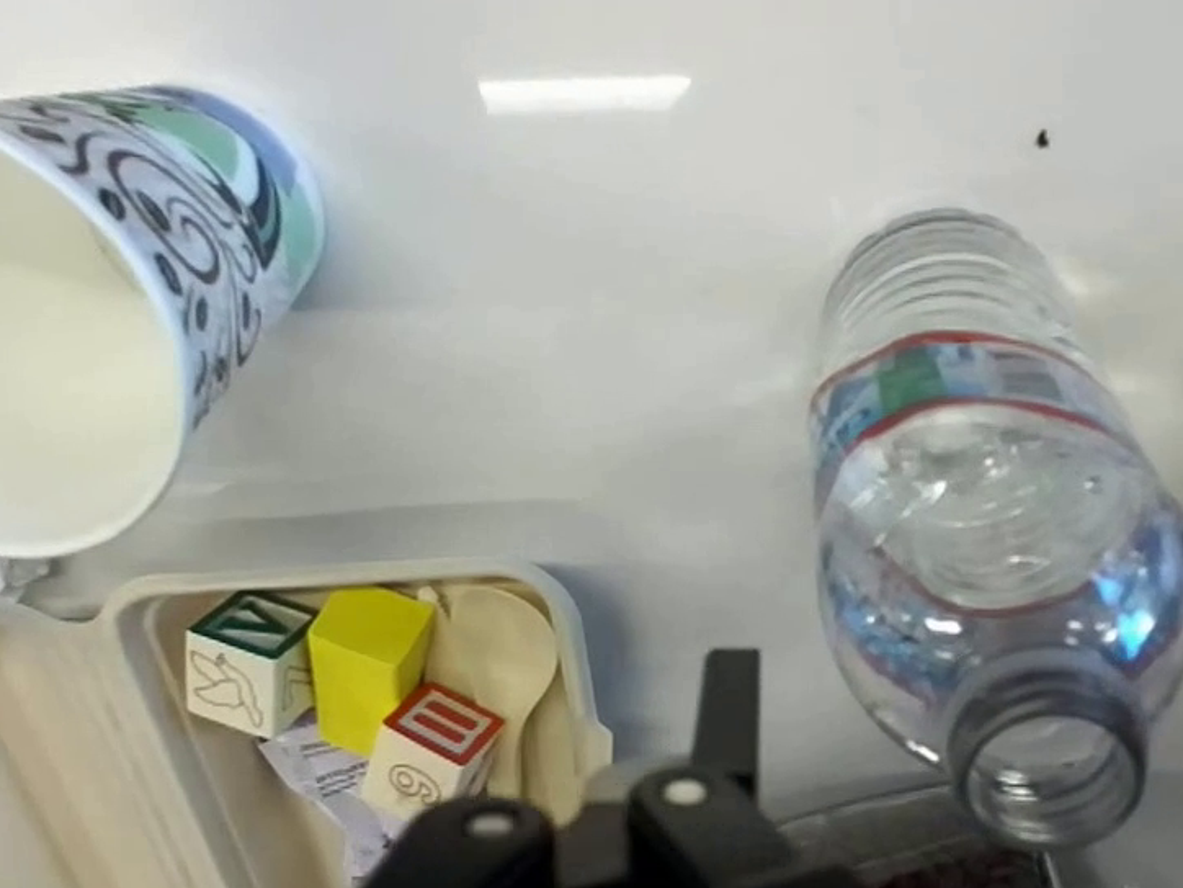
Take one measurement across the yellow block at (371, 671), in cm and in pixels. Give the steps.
Actual size: about 3.2 cm
Edges: (310, 655), (419, 684)
Apparent size = sqrt((419 - 310)^2 + (684 - 655)^2) = 113 px
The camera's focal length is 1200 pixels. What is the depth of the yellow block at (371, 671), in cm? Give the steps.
Distance from the camera = focal length * actual size / apparent size = 1200 * 3.2 / 113 = 34.0 cm
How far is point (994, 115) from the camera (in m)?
0.29
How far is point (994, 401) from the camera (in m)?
0.19
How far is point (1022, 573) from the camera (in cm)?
18.3
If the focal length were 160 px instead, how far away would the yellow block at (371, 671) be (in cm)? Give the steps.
Distance from the camera = focal length * actual size / apparent size = 160 * 3.2 / 113 = 4.5 cm
